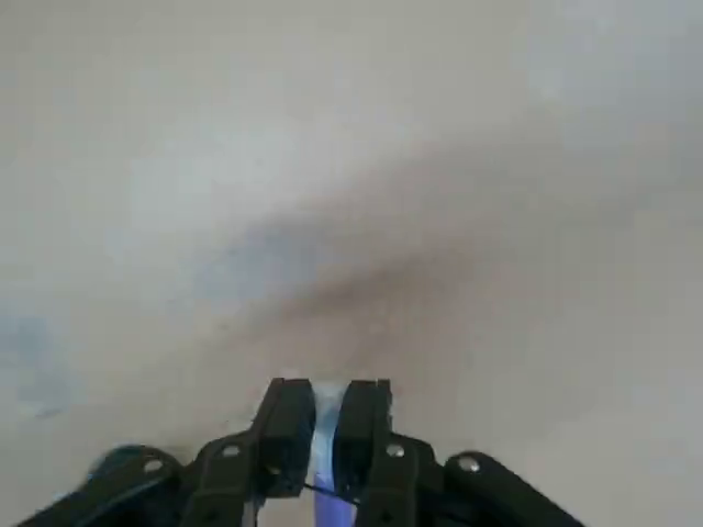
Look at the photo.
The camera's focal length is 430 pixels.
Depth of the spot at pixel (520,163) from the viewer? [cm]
37.5 cm
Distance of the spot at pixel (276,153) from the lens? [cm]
35.0 cm
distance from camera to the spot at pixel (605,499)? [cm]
45.5 cm
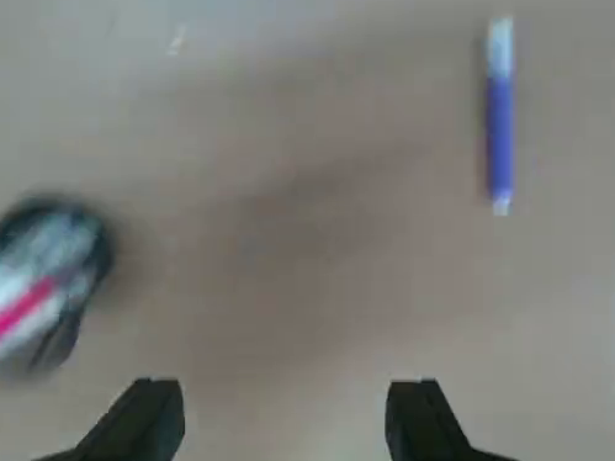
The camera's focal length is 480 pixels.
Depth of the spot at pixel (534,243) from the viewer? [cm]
40.5 cm
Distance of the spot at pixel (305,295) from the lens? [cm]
40.7 cm
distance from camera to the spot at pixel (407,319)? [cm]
42.7 cm
